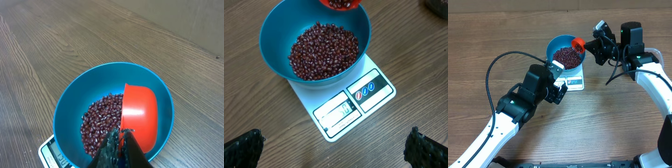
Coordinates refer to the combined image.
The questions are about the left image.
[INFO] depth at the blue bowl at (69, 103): 0.25 m
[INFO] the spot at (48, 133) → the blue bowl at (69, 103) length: 0.12 m
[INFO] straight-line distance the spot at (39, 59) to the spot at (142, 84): 0.35 m
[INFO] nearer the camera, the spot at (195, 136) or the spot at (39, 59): the spot at (195, 136)
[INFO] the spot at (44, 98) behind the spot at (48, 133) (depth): 0.06 m
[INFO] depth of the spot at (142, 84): 0.26 m
